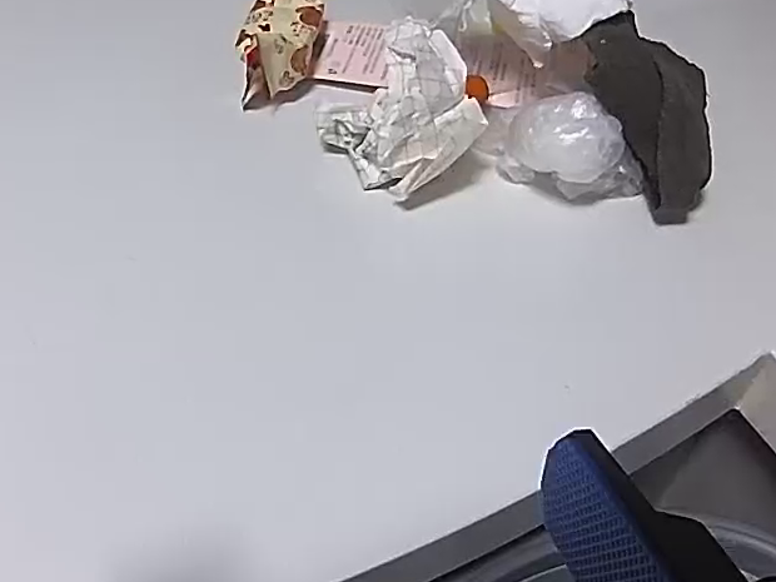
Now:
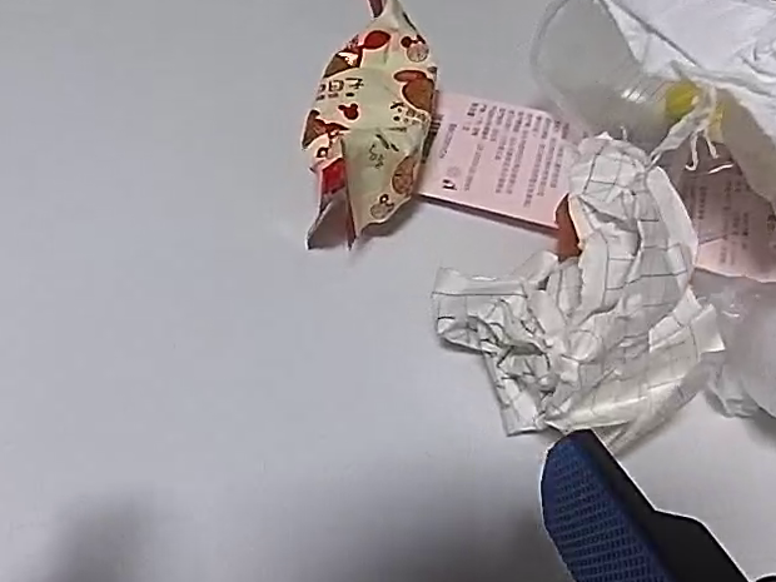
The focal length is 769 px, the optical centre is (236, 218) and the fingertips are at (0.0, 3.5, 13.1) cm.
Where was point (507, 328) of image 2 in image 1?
[355, 123]
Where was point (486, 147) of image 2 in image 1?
[357, 49]
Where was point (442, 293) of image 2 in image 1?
[319, 113]
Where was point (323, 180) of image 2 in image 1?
[247, 64]
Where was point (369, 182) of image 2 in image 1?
[275, 62]
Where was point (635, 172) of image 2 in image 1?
[421, 31]
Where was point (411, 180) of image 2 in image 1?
[304, 65]
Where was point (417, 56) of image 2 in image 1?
out of view
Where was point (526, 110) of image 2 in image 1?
[385, 27]
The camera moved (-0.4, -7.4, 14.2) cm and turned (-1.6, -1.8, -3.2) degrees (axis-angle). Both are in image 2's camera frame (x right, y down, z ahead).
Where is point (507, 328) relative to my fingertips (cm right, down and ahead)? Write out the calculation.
Same point in image 1: (355, 123)
Lens distortion: small
With the camera's turn undone = (355, 123) rotated by (1.6, 1.8, 3.2) degrees = (386, 108)
Disparity in y = 108 - 328 = -220 px
Pixels from centre = 108 - 218 = -110 px
Depth = (focal length × move down - pixels from centre × move ahead) / disparity = (769 × (-7.4) - (-110) × 14.2) / (-220) = (-5690.6 - (-1562)) / (-220) = -4128.6 / (-220) = 18.8 cm
Right of the camera ≈ 7.0 cm
Down from the camera ≈ 2.8 cm
From the fingertips = (right, down, depth) - fingertips = (7.0, 2.8, 18.8) - (0.0, 3.5, 13.1) = (7.0, -0.7, 5.7) cm
Between the fingers? no
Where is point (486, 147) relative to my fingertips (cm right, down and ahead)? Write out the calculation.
Same point in image 1: (357, 49)
Lens distortion: small
With the camera's turn undone = (357, 49) rotated by (1.6, 1.8, 3.2) degrees = (393, 33)
Disparity in y = 33 - 147 = -114 px
Pixels from centre = 33 - 218 = -185 px
Depth = (focal length × move down - pixels from centre × move ahead) / disparity = (769 × (-7.4) - (-185) × 14.2) / (-114) = (-5690.6 - (-2627)) / (-114) = -3063.6 / (-114) = 26.9 cm
Right of the camera ≈ 9.1 cm
Down from the camera ≈ -2.6 cm
From the fingertips = (right, down, depth) - fingertips = (9.1, -2.6, 26.9) - (0.0, 3.5, 13.1) = (9.1, -6.1, 13.8) cm
Between the fingers? no
